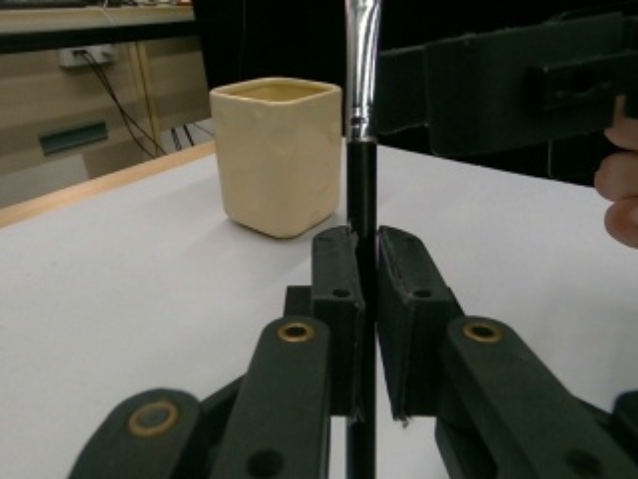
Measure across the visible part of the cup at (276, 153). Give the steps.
Actual span ≈ 13.6 cm
Edges: (276, 78), (276, 236)
Span in the image = 236 - 78 = 158 px
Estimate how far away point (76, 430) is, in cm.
19.9
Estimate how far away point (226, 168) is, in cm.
33.6
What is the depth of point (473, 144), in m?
0.095
